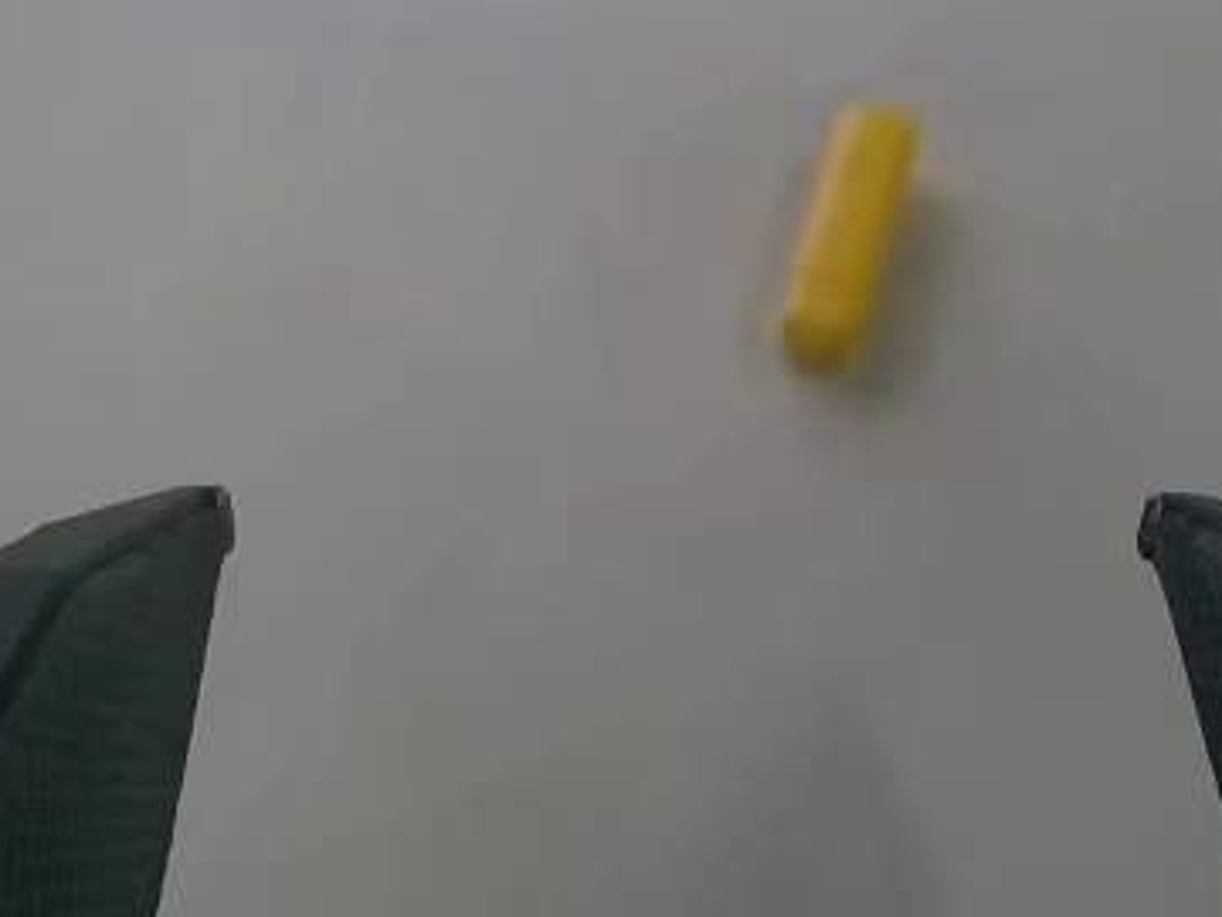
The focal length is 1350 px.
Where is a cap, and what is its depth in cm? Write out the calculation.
Pixel: (853, 236)
Edges: (814, 378), (880, 104)
Size in pixels = √((880 − 814)² + (378 − 104)²) = 282 px
Real size ≈ 3.6 cm
Distance from the camera = focal length × real size / size in pixels = 1350 × 3.6 / 282 = 17.2 cm
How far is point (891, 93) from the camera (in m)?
0.186
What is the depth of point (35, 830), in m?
0.067
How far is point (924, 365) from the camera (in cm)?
16.4
